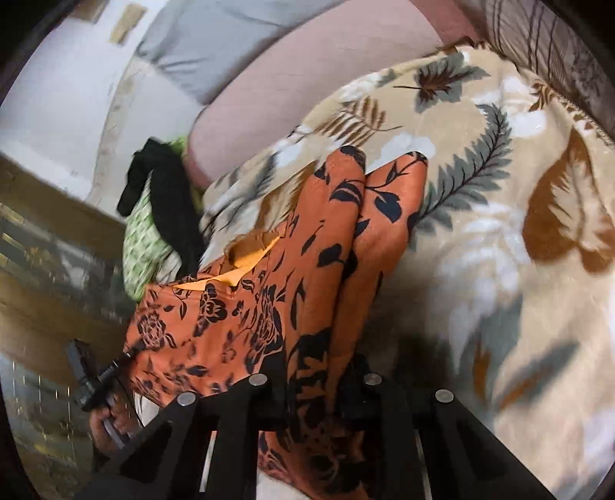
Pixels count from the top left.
Which one's further back, the spot at pixel [454, 254] or the spot at pixel [121, 204]?

The spot at pixel [121, 204]

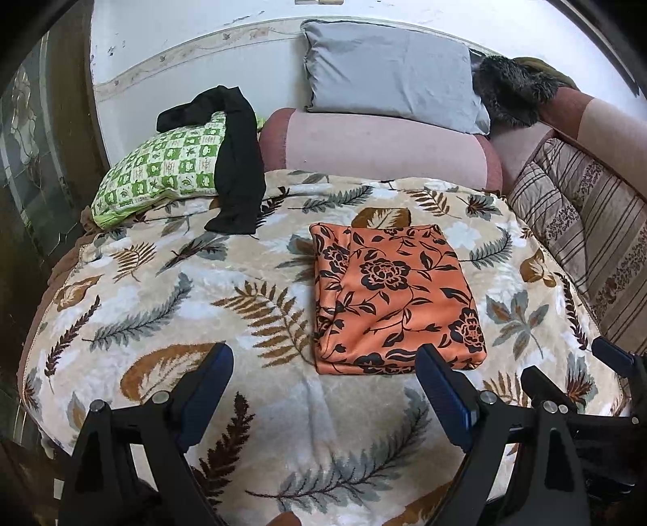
Which one's further back, the spot at pixel [402, 260] or the spot at pixel [212, 430]?

The spot at pixel [402, 260]

